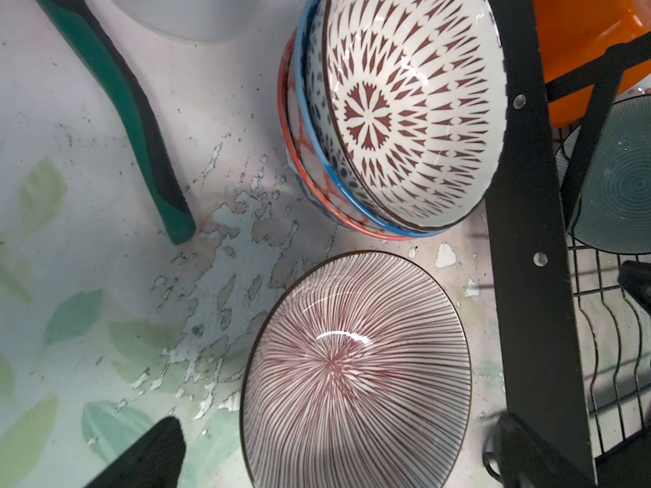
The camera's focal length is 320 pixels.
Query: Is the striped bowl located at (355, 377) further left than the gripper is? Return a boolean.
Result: False
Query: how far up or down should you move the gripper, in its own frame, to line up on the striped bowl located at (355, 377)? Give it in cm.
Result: Down by 6.2 cm.
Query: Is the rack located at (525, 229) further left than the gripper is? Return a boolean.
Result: False
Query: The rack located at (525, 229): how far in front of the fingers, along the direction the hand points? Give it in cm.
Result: 12.3 cm.
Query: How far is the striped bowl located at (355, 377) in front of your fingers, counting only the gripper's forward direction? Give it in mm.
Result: 74 mm.
